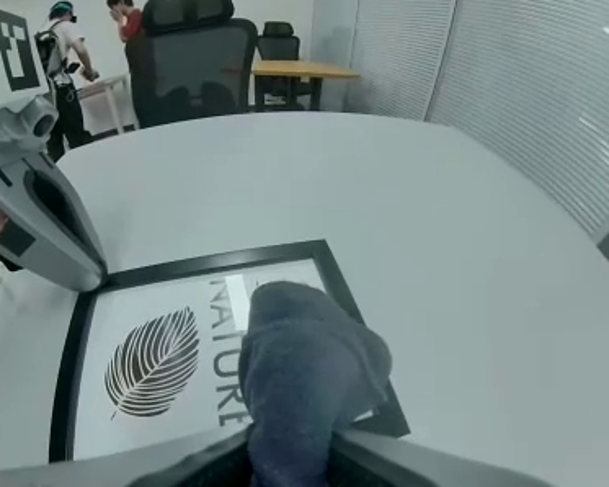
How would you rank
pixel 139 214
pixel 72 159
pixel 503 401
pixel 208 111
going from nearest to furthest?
pixel 503 401 < pixel 139 214 < pixel 72 159 < pixel 208 111

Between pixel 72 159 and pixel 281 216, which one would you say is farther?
pixel 72 159

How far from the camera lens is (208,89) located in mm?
949

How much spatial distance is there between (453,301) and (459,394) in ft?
0.250

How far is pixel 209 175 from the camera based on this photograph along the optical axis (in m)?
0.299

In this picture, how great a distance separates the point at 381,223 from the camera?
0.810ft

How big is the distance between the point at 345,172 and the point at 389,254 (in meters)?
0.150

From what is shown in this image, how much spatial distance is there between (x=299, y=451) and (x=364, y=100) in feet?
7.669

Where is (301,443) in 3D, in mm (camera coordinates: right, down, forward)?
(0, 66, 65)

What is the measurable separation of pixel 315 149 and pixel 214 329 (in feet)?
1.028

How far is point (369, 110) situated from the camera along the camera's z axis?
1942mm

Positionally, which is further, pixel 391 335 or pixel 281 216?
pixel 281 216

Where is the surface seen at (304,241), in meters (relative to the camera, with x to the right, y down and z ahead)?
(0.000, -0.002, 0.217)

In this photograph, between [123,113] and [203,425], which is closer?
[203,425]

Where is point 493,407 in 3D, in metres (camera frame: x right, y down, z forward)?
(0.128, 0.098, 0.118)

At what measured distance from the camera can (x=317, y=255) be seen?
0.194m

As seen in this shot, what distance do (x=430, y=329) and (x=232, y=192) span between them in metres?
0.233

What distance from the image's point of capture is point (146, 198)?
0.261m

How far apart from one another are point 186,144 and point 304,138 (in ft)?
0.627

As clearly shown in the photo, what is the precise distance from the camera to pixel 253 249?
0.198 m

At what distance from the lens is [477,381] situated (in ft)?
0.432

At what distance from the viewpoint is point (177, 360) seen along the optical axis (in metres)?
0.125

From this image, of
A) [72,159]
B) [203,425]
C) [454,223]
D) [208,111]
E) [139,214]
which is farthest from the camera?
[208,111]
